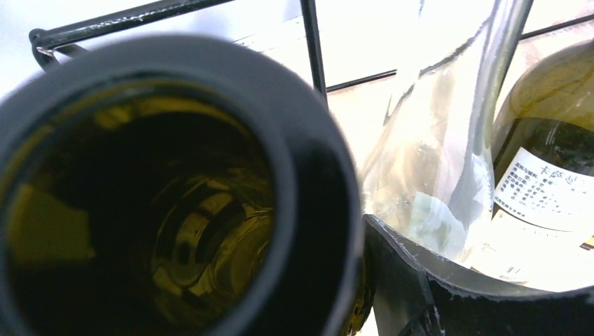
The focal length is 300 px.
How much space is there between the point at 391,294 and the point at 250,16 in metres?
0.28

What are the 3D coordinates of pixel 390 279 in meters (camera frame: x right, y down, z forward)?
(0.030, 0.037, 0.102)

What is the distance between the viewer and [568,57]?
0.433 ft

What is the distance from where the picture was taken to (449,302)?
0.205ft

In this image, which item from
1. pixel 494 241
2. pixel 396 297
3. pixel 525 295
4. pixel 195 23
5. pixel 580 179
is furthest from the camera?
pixel 195 23

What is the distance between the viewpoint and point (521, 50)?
11.65 inches

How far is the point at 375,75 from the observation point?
296 millimetres

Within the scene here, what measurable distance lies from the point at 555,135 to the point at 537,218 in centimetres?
5.2

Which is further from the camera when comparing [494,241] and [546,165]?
[494,241]

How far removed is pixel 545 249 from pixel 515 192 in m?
0.05

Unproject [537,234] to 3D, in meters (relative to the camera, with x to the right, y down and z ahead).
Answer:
(0.134, 0.037, 0.169)

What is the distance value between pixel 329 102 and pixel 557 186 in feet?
0.65

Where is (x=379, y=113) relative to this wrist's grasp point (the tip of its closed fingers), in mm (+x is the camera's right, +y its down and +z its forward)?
(85, -79, 151)

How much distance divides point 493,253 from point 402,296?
0.499 feet

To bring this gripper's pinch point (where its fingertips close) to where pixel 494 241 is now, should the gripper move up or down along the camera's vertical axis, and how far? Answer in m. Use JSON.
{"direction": "down", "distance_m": 0.022}

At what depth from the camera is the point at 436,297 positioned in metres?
0.07

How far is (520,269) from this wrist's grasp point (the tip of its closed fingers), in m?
0.17

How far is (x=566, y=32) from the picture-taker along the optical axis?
295 mm

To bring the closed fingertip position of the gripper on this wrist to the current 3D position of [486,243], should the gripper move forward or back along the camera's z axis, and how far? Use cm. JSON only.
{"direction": "forward", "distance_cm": 5.3}

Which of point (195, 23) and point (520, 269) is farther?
point (195, 23)

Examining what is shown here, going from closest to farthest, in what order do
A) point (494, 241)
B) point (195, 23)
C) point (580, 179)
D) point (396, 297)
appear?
point (396, 297) → point (580, 179) → point (494, 241) → point (195, 23)

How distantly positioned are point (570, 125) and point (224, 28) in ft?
0.92

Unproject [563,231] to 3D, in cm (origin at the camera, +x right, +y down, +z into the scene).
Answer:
(14.2, 3.3, 16.1)

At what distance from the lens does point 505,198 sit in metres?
0.17

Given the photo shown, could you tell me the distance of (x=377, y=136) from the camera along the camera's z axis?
0.985 feet

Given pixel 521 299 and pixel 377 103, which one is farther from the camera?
pixel 377 103

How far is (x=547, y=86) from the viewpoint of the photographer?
0.440 ft
